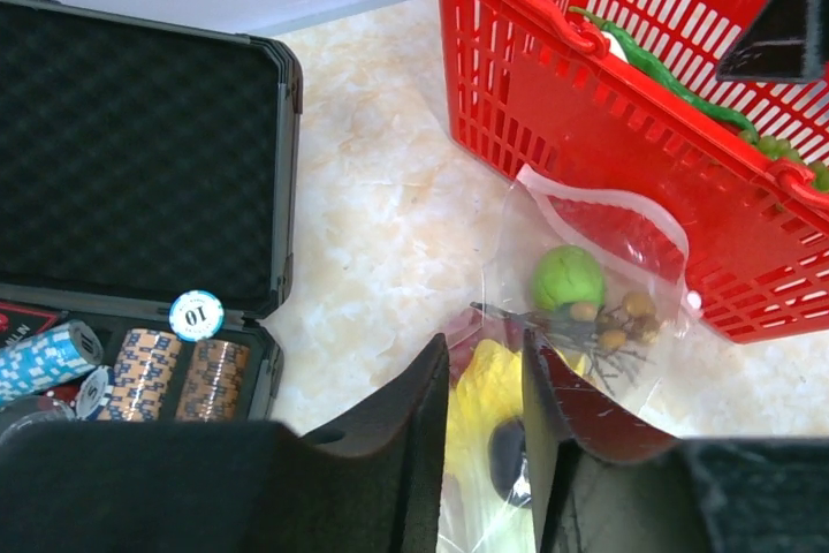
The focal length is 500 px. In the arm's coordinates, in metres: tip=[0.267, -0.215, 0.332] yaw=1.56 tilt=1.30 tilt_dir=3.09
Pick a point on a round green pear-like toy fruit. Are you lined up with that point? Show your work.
Round green pear-like toy fruit: pixel (570, 279)
Spot straight below the gripper: (437, 447)
Offset right in the picture: about 0.110 m
Offset up in the picture: about 0.140 m
Picture right, in the arm's axes = (cos(yaw), sin(yaw)) = (cos(1.56), sin(1.56)) = (0.011, 1.000)
Picture up, in the arm's axes = (-sin(yaw), cos(yaw)) = (-1.000, 0.011)
Move = offset right * picture right + offset up * picture up = 0.110 * (0.011, 1.000) + 0.140 * (-1.000, 0.011) = (-0.139, 0.112) m
Target = tip + move = (0.267, -0.215) + (-0.139, 0.112) = (0.128, -0.103) m
Length of the move = sqrt((-0.139)^2 + 0.112^2) = 0.179 m
Lined up (within 0.02 m)? 0.179 >= 0.02, so no
